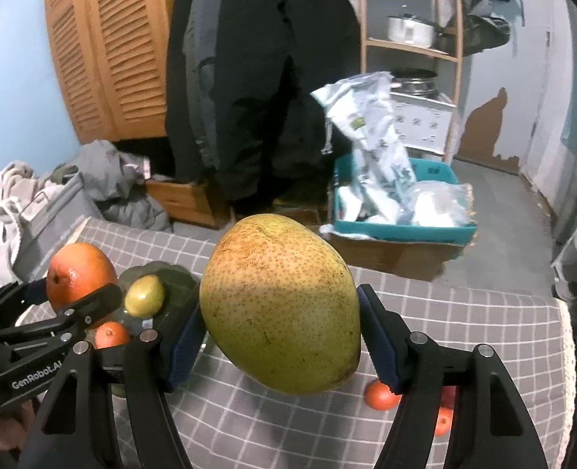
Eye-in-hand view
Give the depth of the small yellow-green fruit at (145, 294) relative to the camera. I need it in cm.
34.2 centimetres

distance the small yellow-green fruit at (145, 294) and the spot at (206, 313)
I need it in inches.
12.9 inches

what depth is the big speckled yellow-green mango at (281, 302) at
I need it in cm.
7.6 centimetres

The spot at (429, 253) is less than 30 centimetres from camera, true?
no

